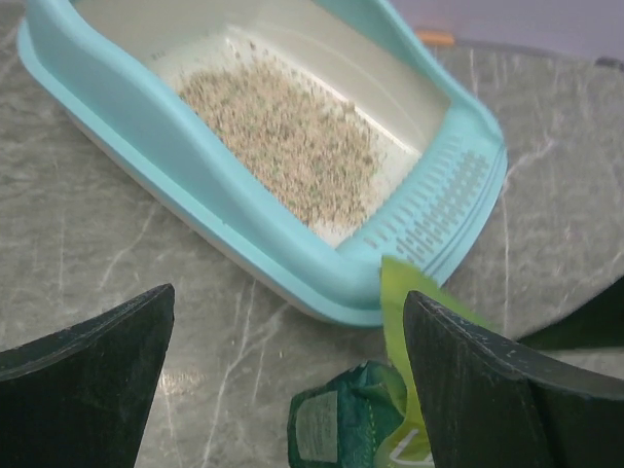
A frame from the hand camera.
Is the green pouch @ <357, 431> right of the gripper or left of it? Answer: Right.
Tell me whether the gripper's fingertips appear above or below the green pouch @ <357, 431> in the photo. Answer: Above.
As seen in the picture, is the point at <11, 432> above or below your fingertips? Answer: Below.
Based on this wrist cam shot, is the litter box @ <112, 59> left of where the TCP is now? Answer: Yep.
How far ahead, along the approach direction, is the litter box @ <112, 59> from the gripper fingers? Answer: ~21.7 cm.
